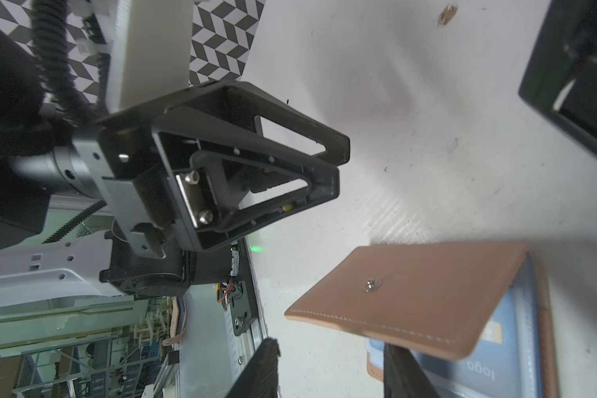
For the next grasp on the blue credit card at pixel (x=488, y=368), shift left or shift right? right
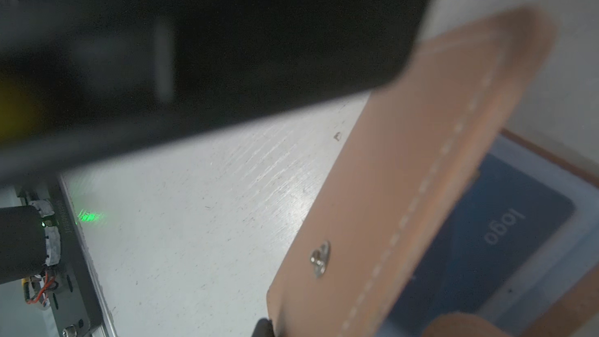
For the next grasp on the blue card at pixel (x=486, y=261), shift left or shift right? right
